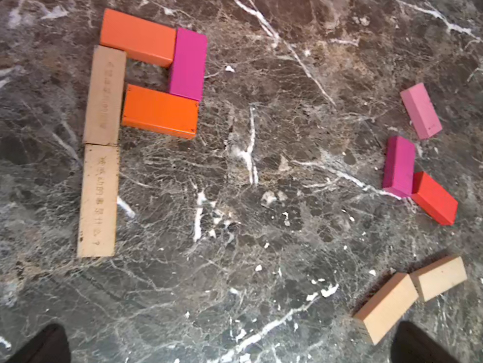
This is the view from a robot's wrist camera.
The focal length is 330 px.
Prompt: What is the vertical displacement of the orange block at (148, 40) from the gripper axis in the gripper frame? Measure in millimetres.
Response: 40 up

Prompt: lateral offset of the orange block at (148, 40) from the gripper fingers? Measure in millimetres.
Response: 66 to the left

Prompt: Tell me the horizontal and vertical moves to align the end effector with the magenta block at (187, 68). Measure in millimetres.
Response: 34 to the left, 18 up

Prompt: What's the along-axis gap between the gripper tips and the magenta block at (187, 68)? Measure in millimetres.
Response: 226

